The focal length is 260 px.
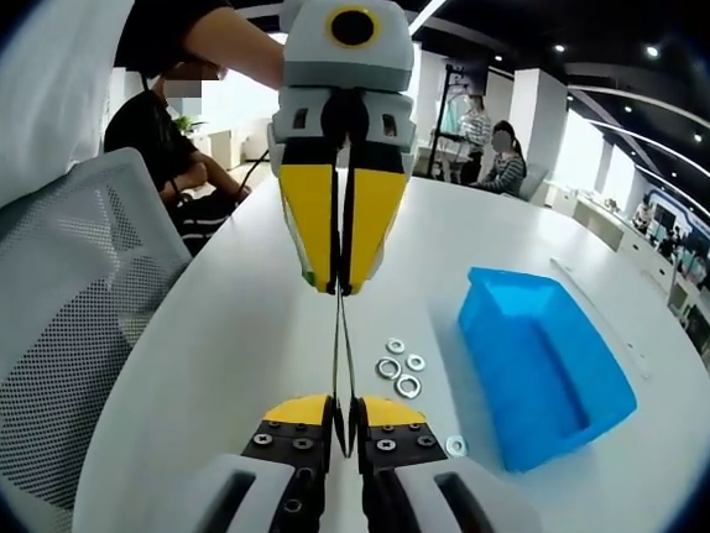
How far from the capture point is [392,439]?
0.073m

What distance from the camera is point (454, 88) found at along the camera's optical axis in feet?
5.013

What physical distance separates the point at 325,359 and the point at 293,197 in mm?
127

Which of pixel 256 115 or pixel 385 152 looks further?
pixel 256 115

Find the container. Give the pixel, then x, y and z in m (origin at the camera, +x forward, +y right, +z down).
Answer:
(544, 360), at (0.187, 0.180, 0.085)

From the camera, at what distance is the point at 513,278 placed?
0.700 ft

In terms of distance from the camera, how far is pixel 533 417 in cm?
10.2

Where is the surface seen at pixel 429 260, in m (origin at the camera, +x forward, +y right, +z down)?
(0.320, 0.094, -0.008)

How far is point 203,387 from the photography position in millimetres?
139

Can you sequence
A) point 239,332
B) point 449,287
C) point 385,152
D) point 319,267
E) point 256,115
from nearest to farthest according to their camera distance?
point 319,267 < point 385,152 < point 239,332 < point 449,287 < point 256,115

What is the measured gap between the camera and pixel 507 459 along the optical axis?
109 millimetres

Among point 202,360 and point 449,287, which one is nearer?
point 202,360

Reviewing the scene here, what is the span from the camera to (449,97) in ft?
5.121

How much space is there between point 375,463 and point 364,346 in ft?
0.434

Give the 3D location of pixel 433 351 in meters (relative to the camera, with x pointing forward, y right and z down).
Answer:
(0.195, 0.063, 0.068)

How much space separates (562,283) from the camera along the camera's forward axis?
321 millimetres

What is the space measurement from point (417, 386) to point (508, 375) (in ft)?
0.211

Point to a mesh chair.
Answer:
[59, 298]

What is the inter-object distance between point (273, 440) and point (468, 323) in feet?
0.608
